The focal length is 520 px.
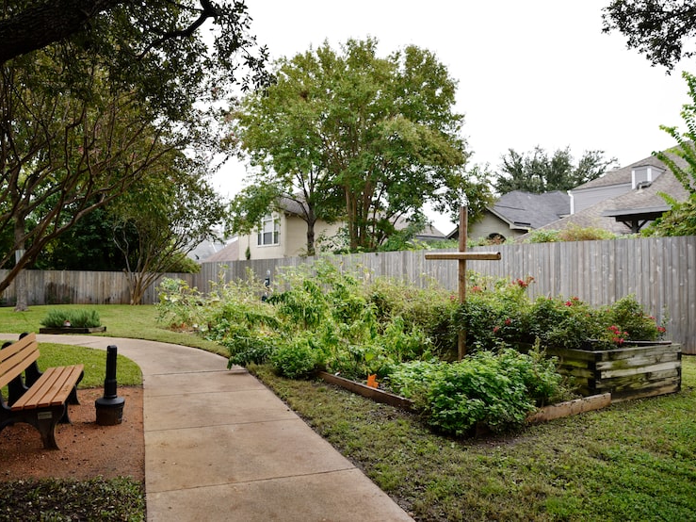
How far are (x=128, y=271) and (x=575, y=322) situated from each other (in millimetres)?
21266

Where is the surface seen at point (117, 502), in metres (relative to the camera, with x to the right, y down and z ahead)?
(-1.41, 1.48, 3.17)

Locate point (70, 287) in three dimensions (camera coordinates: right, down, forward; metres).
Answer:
(-12.13, 1.17, 22.52)

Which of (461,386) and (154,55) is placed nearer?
(461,386)

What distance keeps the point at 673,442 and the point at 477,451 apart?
1661 millimetres

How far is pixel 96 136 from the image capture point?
29.0 ft

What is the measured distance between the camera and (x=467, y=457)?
3.93m

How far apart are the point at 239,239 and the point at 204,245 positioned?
20.5 meters

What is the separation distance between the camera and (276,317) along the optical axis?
8467 mm

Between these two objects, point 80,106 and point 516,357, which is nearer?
point 516,357

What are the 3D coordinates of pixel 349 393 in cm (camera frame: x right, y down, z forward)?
(2, 154, 605)

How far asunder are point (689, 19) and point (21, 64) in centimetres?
780

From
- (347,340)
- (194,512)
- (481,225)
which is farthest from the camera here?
(481,225)

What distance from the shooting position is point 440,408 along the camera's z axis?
183 inches

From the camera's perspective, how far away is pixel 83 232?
81.6ft

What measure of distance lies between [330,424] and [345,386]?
4.91 feet

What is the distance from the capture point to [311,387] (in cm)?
640

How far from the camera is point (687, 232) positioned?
9.79 m

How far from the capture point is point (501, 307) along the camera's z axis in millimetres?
6817

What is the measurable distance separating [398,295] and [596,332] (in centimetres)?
371

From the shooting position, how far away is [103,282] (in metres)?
23.2

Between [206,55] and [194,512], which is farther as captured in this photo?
[206,55]

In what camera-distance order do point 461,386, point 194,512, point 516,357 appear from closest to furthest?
1. point 194,512
2. point 461,386
3. point 516,357
